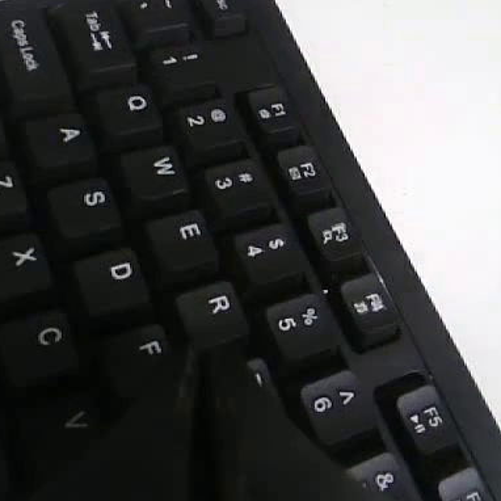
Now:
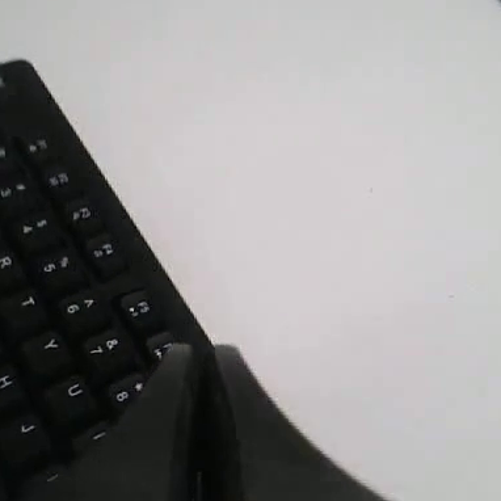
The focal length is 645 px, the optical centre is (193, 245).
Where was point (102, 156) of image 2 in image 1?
[342, 133]
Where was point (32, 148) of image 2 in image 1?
[263, 114]
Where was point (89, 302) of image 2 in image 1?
[348, 396]
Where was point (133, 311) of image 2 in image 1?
[416, 422]
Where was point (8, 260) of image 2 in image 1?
[225, 303]
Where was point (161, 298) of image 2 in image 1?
[456, 401]
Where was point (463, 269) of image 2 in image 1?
out of view
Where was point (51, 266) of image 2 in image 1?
[290, 324]
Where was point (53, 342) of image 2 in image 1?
hidden
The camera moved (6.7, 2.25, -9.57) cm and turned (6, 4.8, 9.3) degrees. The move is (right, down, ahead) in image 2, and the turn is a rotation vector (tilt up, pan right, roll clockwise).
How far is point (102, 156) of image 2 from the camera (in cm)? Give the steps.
In image 1: (342, 133)
Lens distortion: small
With the camera's turn undone = (342, 133) rotated by (-6, -4.8, -9.3) degrees = (271, 185)
Disparity in x = 271 - 102 = 169 px
Pixels from centre = 271 - 193 = 78 px
Depth = (focal length · move right - pixels from centre · move ahead) / disparity = (645 · 6.7 - 78 · (-9.57)) / 169 = (4321.5 - (-746.46)) / 169 = 5067.96 / 169 = 30.0 cm
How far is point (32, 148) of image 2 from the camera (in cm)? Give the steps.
In image 1: (263, 114)
Lens distortion: small
With the camera's turn undone = (263, 114) rotated by (-6, -4.8, -9.3) degrees = (192, 178)
Disparity in x = 192 - 32 = 160 px
Pixels from centre = 192 - 193 = -1 px
Depth = (focal length · move right - pixels from centre · move ahead) / disparity = (645 · 6.7 - (-1) · (-9.57)) / 160 = (4321.5 - 9.57) / 160 = 4311.93 / 160 = 26.9 cm
